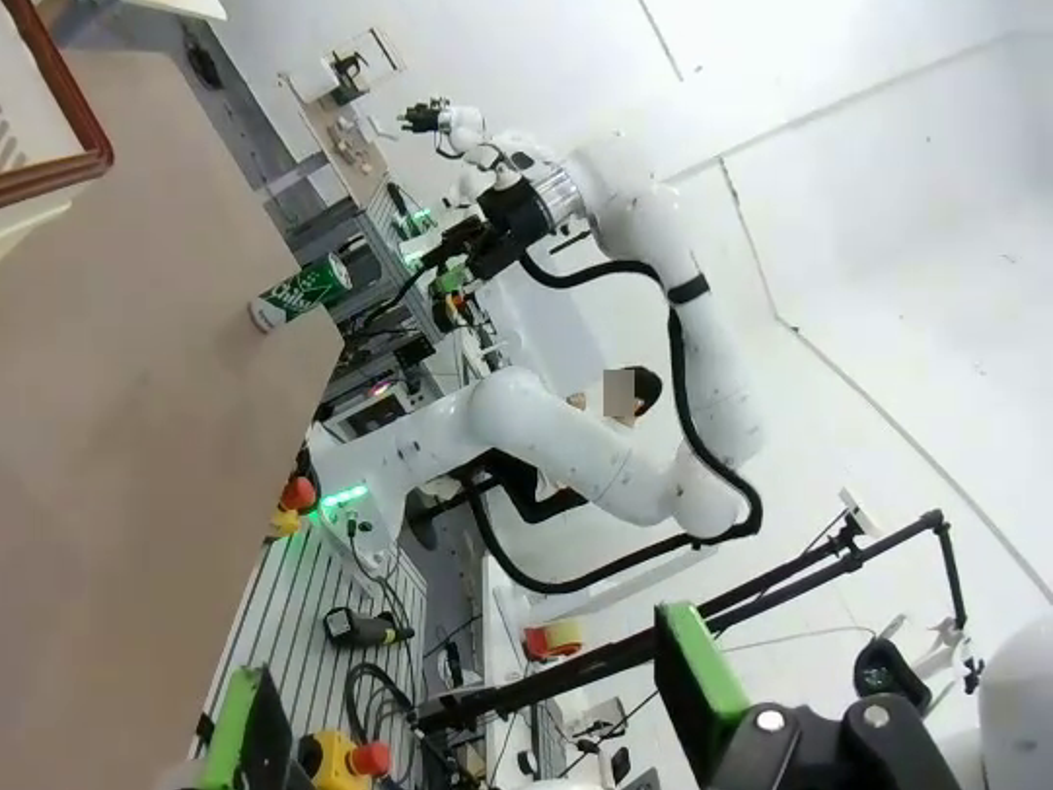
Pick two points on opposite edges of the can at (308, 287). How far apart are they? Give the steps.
Real size ≈ 13.6 cm
Edges: (252, 318), (344, 268)
Size in the image = √((344 - 252)² + (318 - 268)²) = 105 px
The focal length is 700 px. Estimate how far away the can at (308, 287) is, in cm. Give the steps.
Distance = focal length × real size / size in the image = 700 × 13.6 / 105 = 90.7 cm
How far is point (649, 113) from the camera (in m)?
3.570
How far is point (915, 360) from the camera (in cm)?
317.8
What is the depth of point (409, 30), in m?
3.442
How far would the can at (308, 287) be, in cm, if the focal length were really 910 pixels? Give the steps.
Distance = focal length × real size / size in the image = 910 × 13.6 / 105 = 117.9 cm
